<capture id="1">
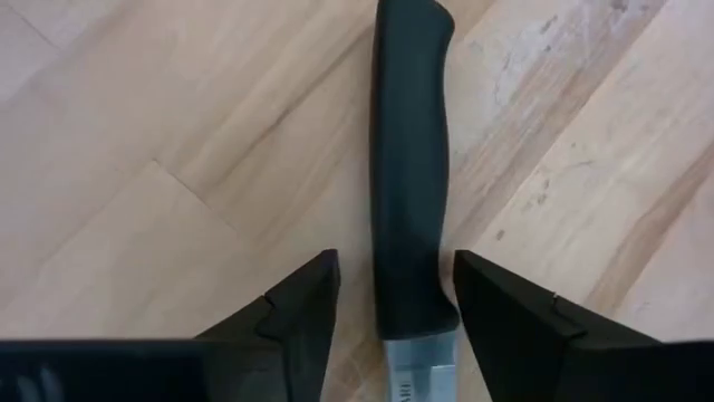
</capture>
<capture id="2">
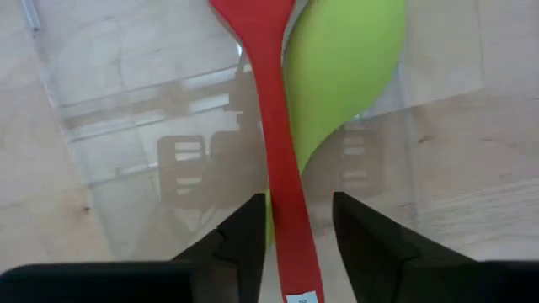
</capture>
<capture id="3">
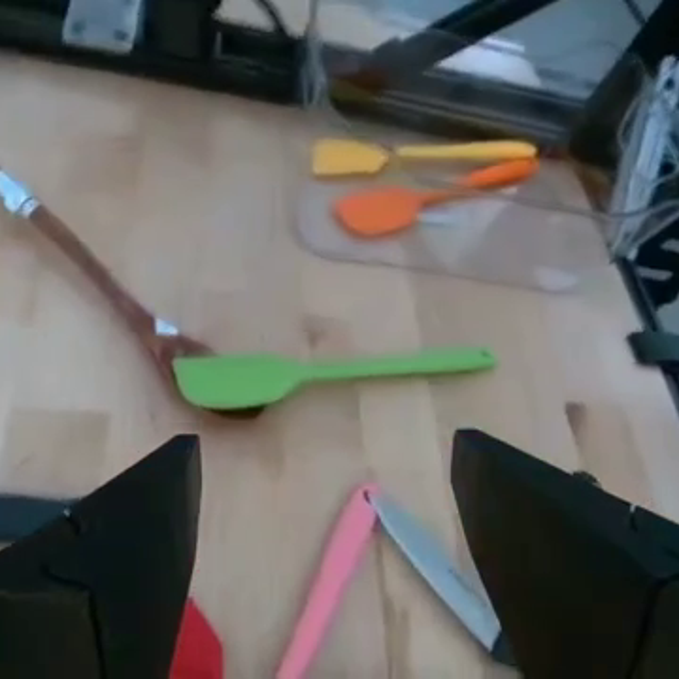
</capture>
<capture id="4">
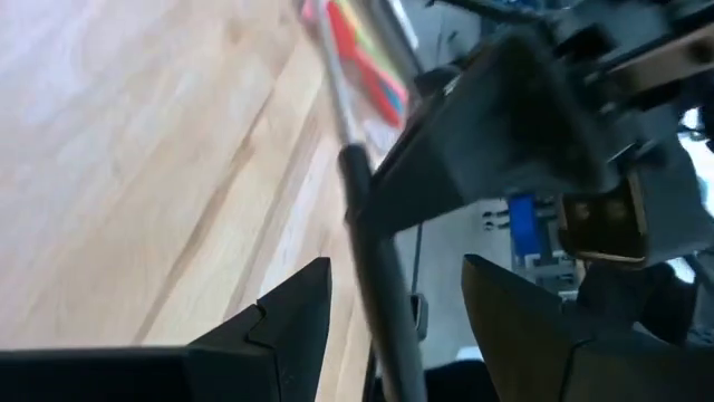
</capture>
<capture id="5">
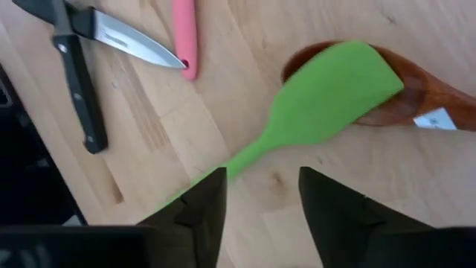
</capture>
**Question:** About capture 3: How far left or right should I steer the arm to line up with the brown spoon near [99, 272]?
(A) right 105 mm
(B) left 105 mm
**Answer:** (B)

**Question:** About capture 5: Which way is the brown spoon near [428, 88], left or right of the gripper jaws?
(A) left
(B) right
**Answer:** (B)

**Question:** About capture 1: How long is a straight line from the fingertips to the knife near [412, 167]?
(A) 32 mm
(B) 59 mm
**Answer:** (A)

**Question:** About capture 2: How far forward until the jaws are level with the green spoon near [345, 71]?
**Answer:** 7 mm.

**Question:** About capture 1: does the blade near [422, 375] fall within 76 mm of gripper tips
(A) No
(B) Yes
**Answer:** (B)

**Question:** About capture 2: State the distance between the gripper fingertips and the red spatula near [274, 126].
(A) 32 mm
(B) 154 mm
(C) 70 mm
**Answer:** (A)

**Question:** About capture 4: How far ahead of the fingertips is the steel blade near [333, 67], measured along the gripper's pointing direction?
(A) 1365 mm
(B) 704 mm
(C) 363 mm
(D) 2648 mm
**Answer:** (C)

